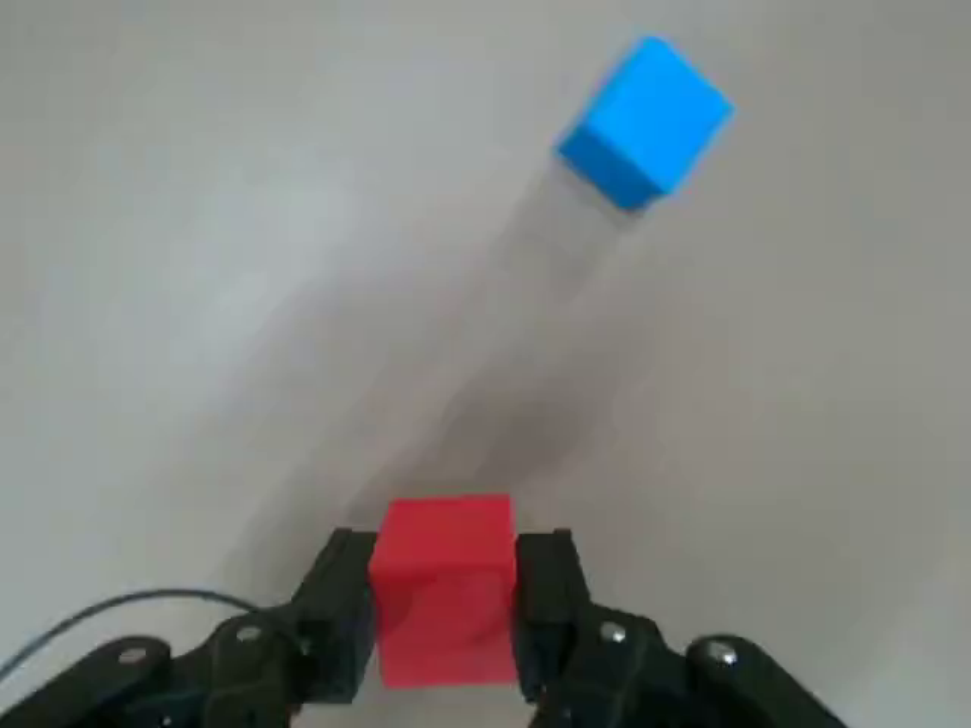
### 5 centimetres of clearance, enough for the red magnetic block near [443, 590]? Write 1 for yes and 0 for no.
1

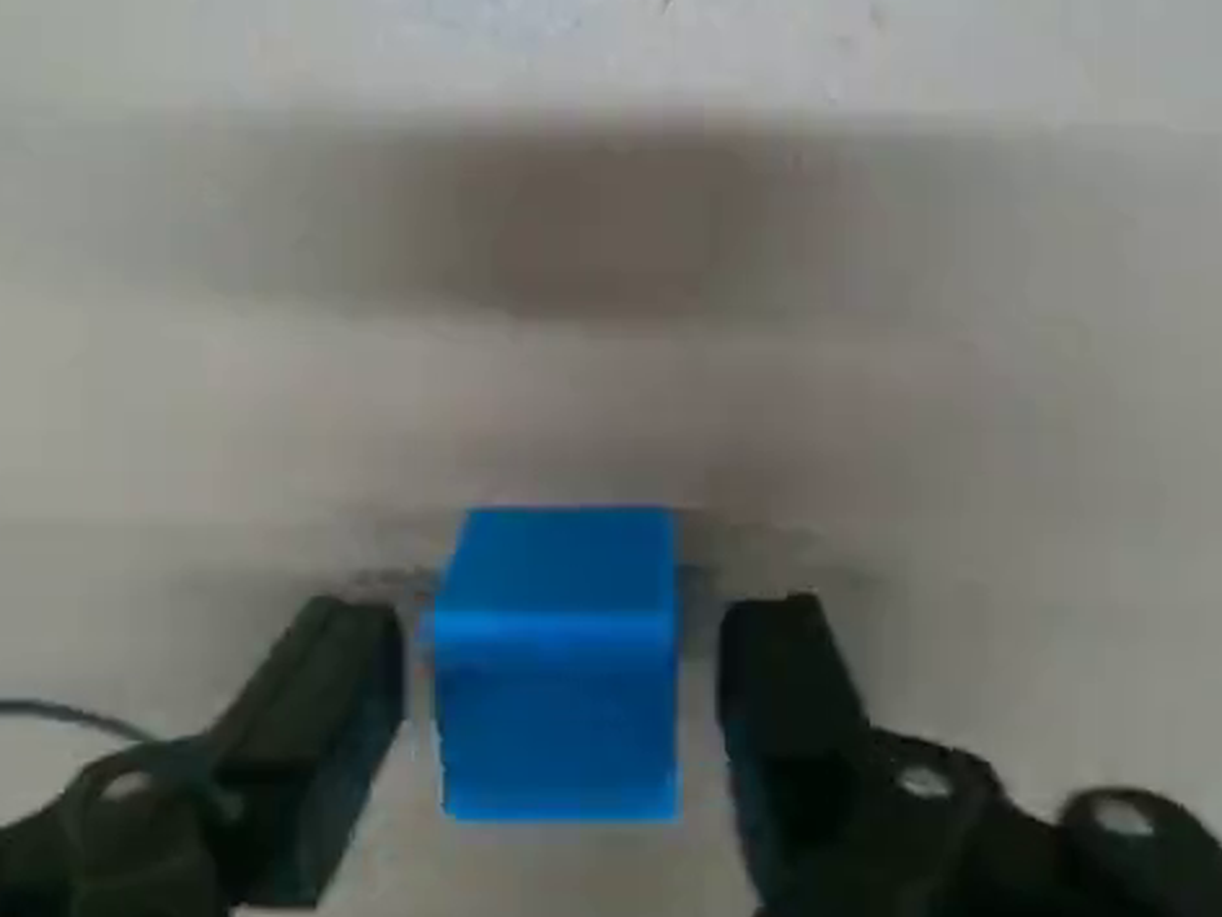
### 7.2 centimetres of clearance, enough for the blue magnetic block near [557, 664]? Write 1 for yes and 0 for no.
1

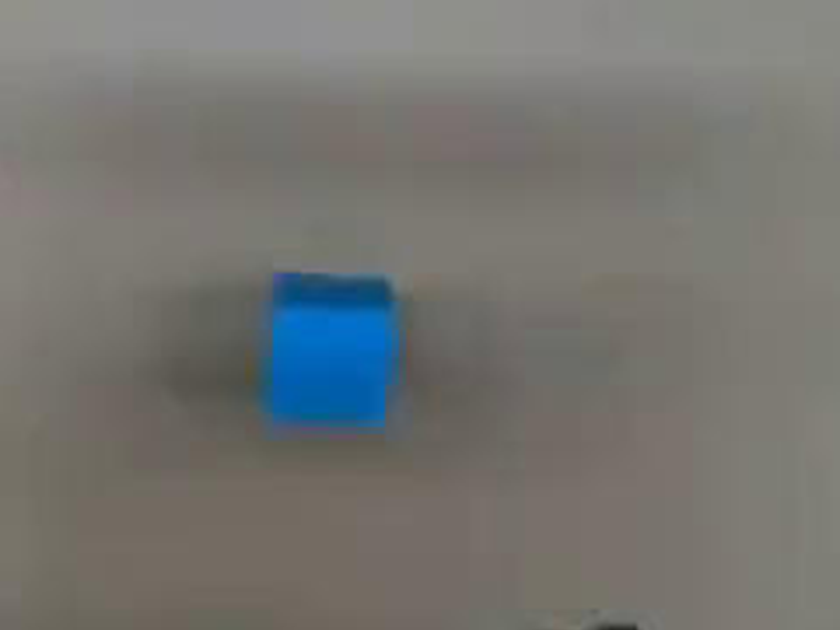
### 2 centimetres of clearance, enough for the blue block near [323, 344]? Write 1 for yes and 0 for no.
0

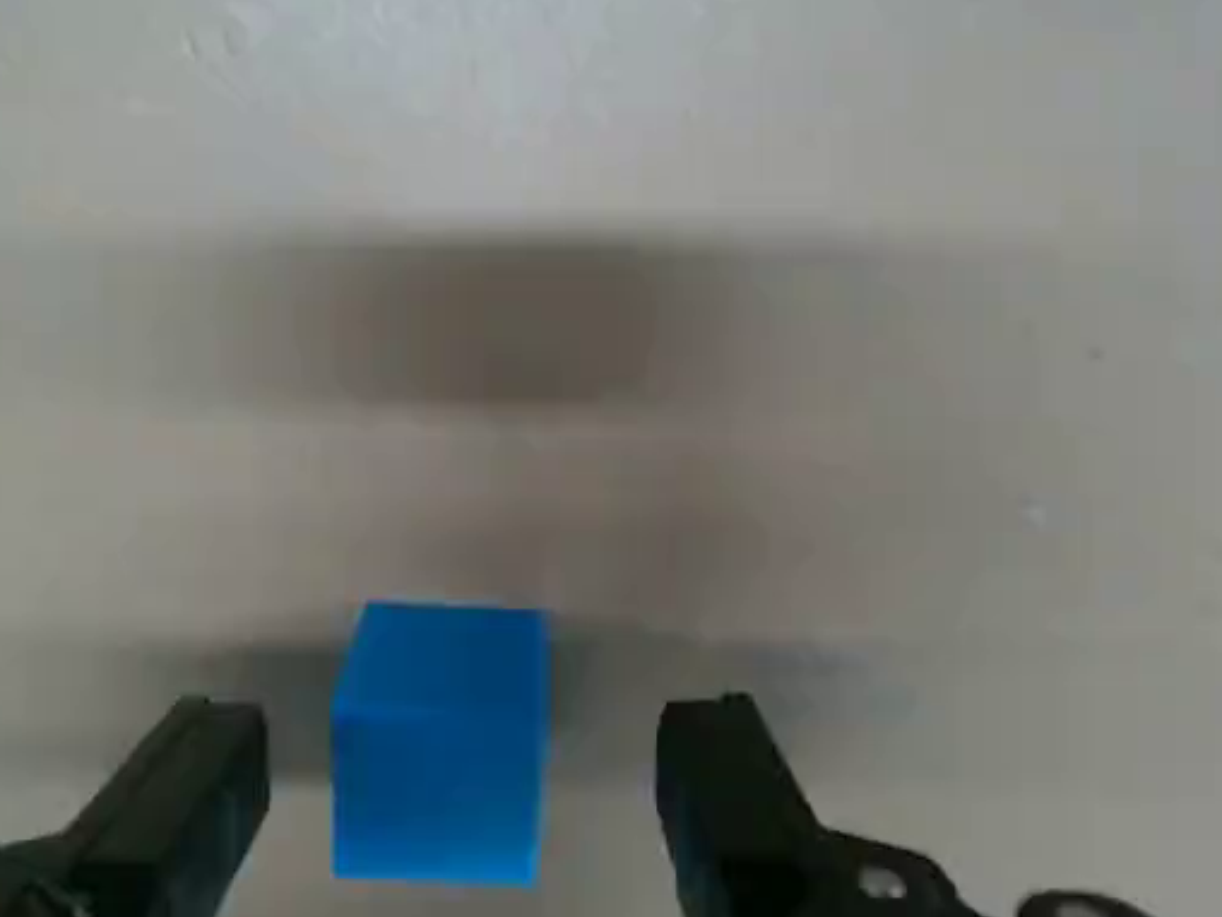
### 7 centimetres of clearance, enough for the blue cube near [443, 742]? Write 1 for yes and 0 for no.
1

